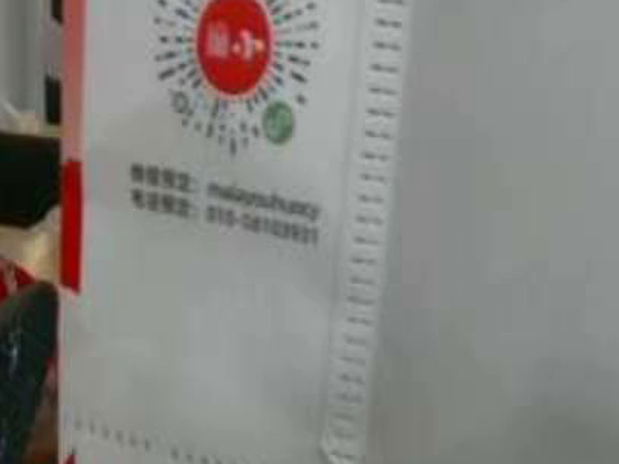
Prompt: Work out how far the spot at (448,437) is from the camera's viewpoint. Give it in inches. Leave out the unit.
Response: 7.4

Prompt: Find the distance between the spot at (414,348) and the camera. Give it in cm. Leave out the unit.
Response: 18.9

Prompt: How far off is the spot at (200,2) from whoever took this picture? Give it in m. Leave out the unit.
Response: 0.197

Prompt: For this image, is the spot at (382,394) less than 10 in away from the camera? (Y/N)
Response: Y

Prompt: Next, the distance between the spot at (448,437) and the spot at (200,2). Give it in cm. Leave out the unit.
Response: 10.6

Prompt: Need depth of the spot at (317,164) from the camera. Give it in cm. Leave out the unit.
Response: 19.4

